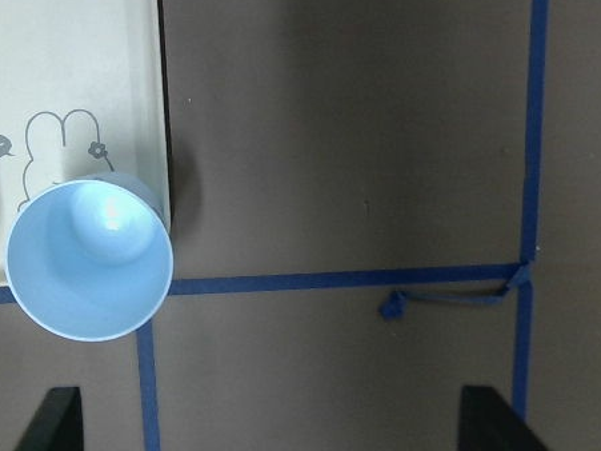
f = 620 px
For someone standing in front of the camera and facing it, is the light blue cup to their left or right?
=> right
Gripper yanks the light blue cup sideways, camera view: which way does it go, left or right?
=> right
